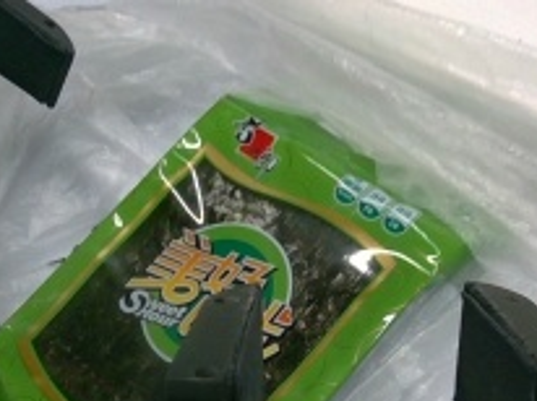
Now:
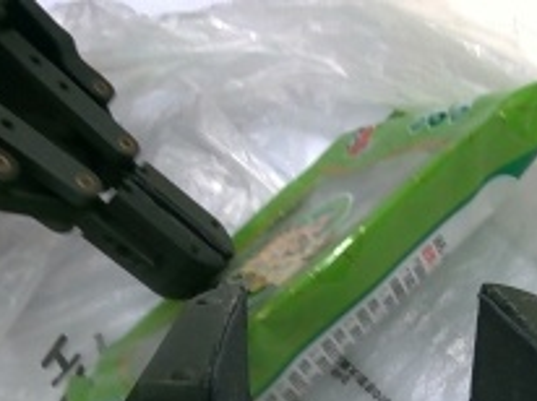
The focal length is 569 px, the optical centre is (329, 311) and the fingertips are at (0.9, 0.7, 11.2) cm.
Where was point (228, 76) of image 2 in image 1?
[122, 72]
